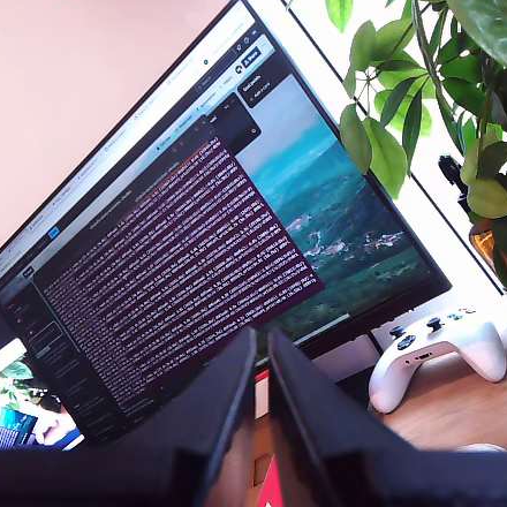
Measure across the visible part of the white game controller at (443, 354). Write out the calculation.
Physical span ≈ 14.4 cm
Edge pixels: (371, 375), (500, 338)
Span in pixels = √((500 - 371)² + (375 - 338)²) = 134 px
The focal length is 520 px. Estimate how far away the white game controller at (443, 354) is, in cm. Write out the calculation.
Distance = focal length · physical span / span in pixels = 520 · 14.4 / 134 = 55.9 cm
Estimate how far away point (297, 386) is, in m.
0.097
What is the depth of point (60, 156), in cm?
74.9
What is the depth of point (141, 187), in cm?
58.5
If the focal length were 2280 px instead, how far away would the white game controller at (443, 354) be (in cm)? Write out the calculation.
Distance = focal length · physical span / span in pixels = 2280 · 14.4 / 134 = 245.0 cm
